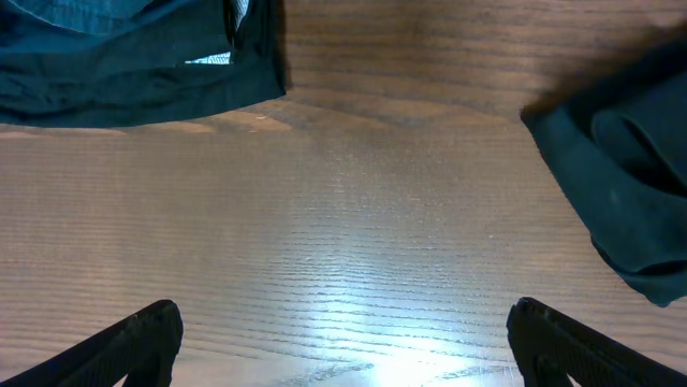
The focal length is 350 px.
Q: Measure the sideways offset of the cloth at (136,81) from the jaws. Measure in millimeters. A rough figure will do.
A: Approximately 155 mm to the left.
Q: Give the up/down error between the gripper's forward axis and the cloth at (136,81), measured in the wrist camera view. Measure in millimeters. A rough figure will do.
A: Nudge it 35 mm up.
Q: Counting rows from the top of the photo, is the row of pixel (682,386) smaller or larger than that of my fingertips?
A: The row number is larger for pixel (682,386).
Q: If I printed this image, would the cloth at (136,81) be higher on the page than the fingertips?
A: Yes.
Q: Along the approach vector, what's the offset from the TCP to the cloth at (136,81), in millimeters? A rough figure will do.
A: The cloth at (136,81): 195 mm.
